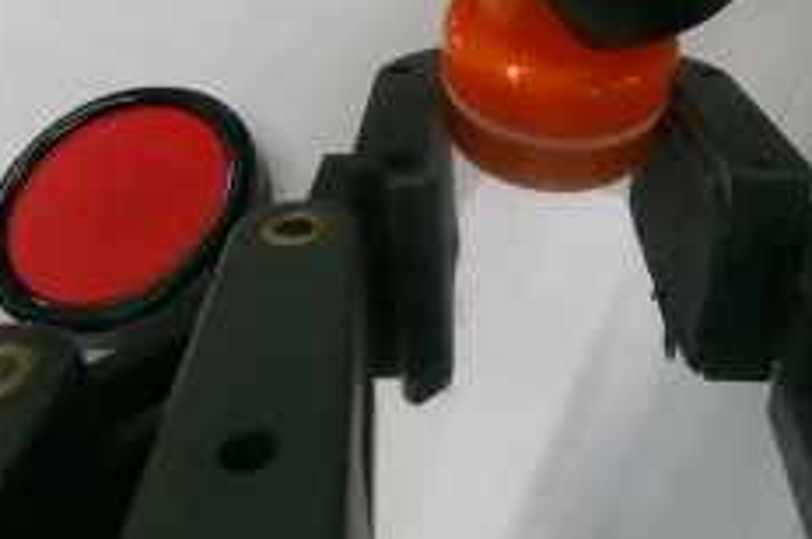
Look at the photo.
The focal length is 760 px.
### If a sideways scanning beam hits the orange cap seen at (558, 103) after the red disc, is it travelling toward the right or left?
A) right B) left
A

### If this photo were turned upside down, which would then appear higher in it: the orange cap seen at (558, 103) or the red disc?
A) the orange cap B) the red disc
B

### Would turning the camera to the left make the red disc drift toward the edge of the frame?
A) no B) yes
A

### If the photo were rotated 180 degrees, which side would the orange cap seen at (558, 103) end up on, right or left?
A) right B) left
B

### If something moved straight from the lens to each object at the same pace, which trip, to the red disc or the orange cap seen at (558, 103), would be quicker?
A) the red disc B) the orange cap
B

### Which of the orange cap seen at (558, 103) or the red disc would a wiper moving downward from the image's top border reach sooner?
A) the orange cap B) the red disc
A

